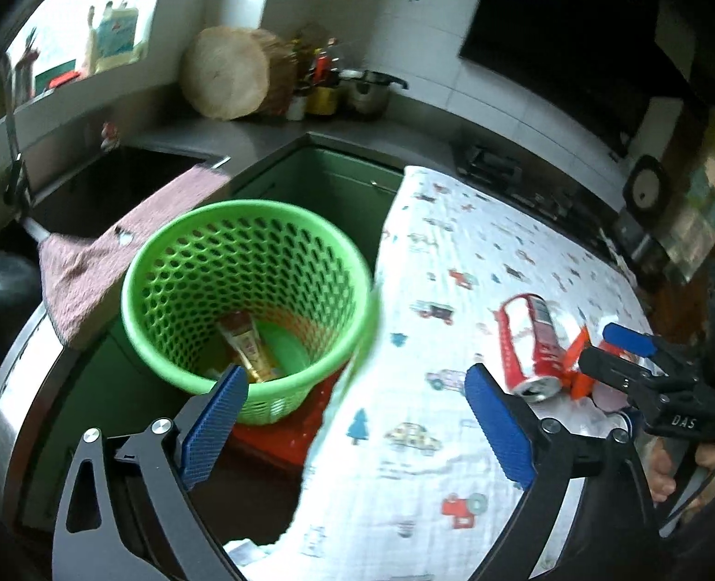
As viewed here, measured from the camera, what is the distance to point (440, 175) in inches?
24.64

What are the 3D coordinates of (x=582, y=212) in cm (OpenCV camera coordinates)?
(87.1, -29.9, 81.9)

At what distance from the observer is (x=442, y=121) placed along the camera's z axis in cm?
102.1

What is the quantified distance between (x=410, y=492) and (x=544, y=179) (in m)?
1.380

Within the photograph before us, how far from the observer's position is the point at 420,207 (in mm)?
484

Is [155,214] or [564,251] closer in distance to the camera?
[155,214]

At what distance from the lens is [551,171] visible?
1.009 m

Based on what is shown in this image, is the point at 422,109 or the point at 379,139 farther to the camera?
the point at 422,109

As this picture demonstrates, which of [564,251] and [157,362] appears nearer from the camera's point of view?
[157,362]

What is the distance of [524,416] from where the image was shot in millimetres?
73

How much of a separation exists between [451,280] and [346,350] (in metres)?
0.192

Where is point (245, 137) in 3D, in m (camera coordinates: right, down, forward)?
(-0.275, -0.374, 0.587)

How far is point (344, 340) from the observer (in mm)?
245

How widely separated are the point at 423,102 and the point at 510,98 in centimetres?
38.3

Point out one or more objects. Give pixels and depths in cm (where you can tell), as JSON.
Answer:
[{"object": "orange label", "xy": [576, 349], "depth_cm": 26.8}, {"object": "green perforated basket", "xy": [226, 230], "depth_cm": 35.5}, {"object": "pink towel", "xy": [106, 253]}, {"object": "stove", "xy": [493, 165], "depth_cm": 83.8}]

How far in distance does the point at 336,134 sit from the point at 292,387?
28.65 inches

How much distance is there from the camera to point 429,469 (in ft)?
0.632

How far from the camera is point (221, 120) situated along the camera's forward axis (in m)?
0.659
